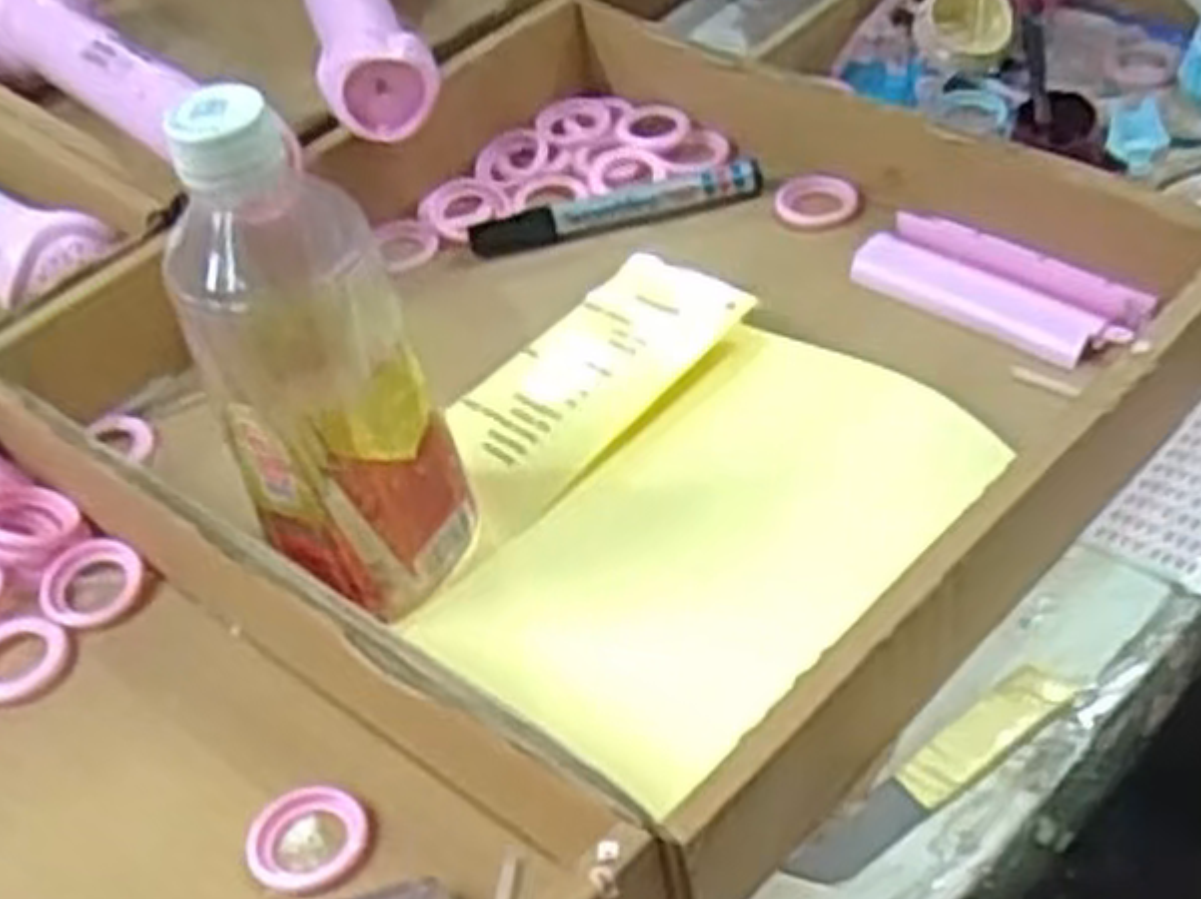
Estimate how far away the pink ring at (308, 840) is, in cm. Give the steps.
Edge pixels: (243, 840), (374, 840)
Actual span ≈ 4.1 cm
Span in pixels = 374 − 243 = 131 px
Focal length ≈ 1560 px
Depth = focal length × actual span / span in pixels = 1560 × 4.1 / 131 = 48.8 cm
